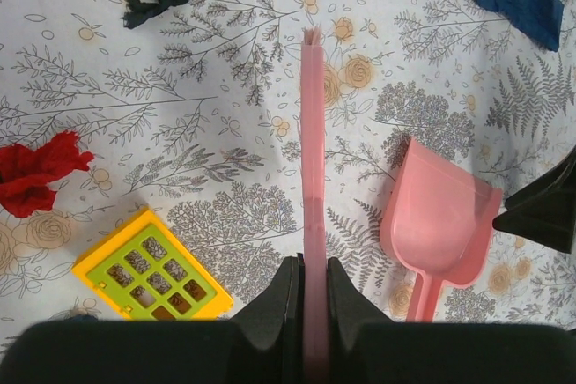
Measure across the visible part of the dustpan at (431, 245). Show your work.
True size ≈ 16.7 cm
Endpoints: (408, 313), (459, 168)
Size in the image = sqrt((459 - 408)^2 + (313 - 168)^2) = 154 px
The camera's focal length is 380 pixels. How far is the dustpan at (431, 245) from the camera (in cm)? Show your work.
Depth = focal length * true size / size in the image = 380 * 16.7 / 154 = 41.2 cm
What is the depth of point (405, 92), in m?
0.373
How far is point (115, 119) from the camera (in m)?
0.275
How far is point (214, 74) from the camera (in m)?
0.298
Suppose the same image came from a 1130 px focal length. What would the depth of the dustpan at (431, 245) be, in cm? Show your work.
Depth = focal length * true size / size in the image = 1130 * 16.7 / 154 = 122.5 cm
